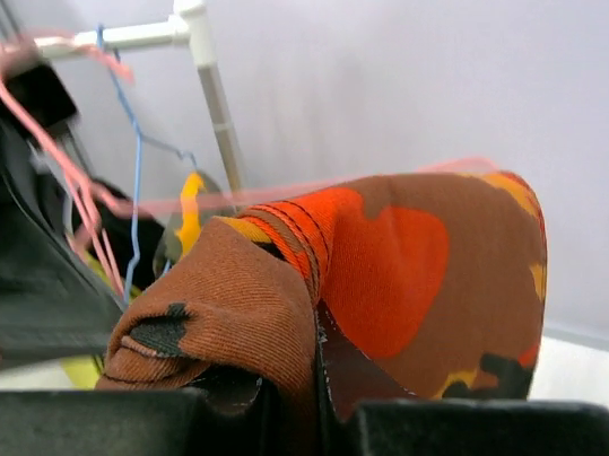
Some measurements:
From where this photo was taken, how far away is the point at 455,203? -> The depth is 18.8 cm.
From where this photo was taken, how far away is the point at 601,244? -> The depth is 53.2 cm.
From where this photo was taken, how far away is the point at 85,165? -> The depth is 95.6 cm.
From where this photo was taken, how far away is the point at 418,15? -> The depth is 48.8 cm.
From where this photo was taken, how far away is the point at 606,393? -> The depth is 52.4 cm.
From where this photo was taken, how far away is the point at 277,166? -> The depth is 70.9 cm.
